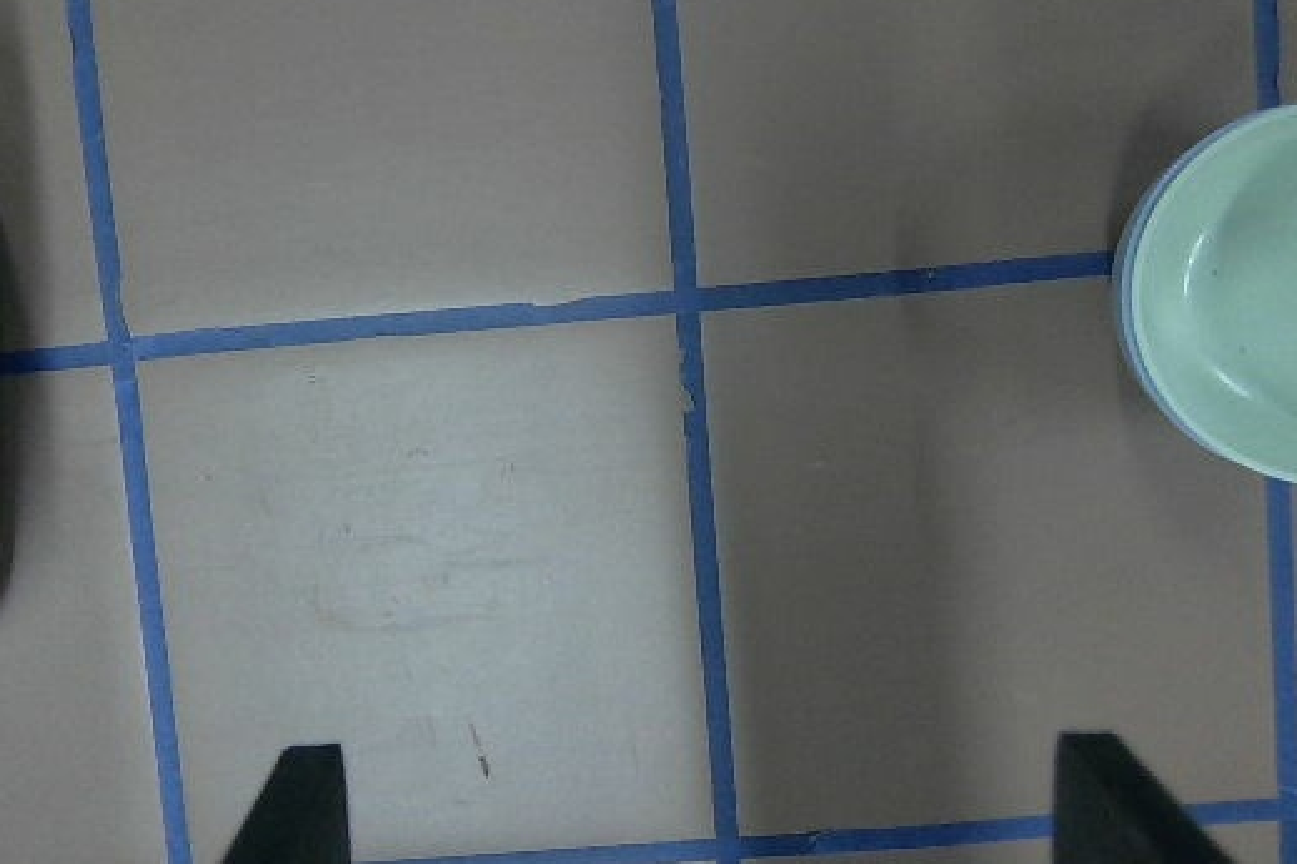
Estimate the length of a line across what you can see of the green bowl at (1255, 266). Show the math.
Actual span ~ 12.9 cm
Opposite edges: (1255, 116), (1255, 469)
Span in the image = 469 - 116 = 353 px
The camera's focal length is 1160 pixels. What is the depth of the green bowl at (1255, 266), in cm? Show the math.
Depth = focal length * actual span / span in the image = 1160 * 12.9 / 353 = 42.4 cm
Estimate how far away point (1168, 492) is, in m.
0.485
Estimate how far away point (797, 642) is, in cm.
49.3
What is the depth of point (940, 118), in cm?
47.4
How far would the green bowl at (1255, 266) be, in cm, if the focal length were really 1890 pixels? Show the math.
Depth = focal length * actual span / span in the image = 1890 * 12.9 / 353 = 69.1 cm
